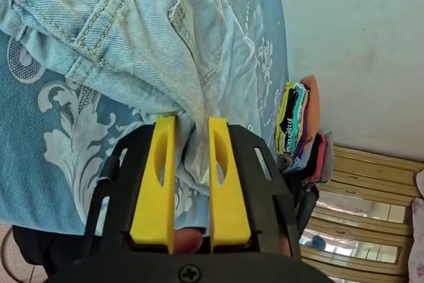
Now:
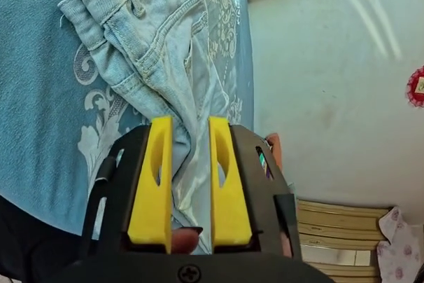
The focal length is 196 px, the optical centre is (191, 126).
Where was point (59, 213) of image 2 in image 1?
[50, 226]
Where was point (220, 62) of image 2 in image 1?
[239, 1]
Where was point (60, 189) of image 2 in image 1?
[40, 207]
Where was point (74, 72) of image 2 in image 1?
[12, 73]
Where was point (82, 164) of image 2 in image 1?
[58, 175]
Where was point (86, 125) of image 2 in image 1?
[48, 130]
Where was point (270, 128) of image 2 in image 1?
[306, 70]
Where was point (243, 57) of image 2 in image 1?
out of view
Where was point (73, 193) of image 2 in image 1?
[56, 207]
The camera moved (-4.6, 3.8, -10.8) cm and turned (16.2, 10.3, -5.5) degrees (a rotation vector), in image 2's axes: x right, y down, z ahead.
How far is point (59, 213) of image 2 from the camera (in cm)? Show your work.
In image 1: (50, 226)
Lens distortion: too large to triangulate
Depth by eye ≈ 23.7 cm
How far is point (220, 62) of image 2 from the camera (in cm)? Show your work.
In image 1: (239, 1)
Lens distortion: too large to triangulate
Depth by eye ≈ 77.0 cm
